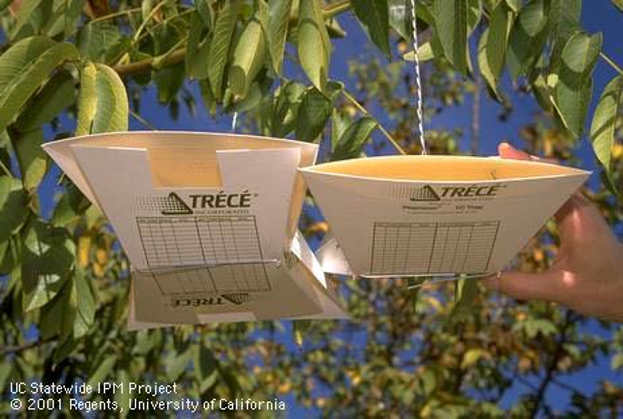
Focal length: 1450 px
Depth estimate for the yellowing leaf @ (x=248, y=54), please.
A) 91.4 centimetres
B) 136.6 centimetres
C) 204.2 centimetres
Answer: B
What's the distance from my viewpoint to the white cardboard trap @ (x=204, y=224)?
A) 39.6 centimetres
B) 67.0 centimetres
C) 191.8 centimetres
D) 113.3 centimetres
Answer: D
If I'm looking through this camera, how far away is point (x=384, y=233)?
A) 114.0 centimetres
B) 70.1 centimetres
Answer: A
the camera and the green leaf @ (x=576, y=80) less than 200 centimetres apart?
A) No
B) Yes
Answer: B
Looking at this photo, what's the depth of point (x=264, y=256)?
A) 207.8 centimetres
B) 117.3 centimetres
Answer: B
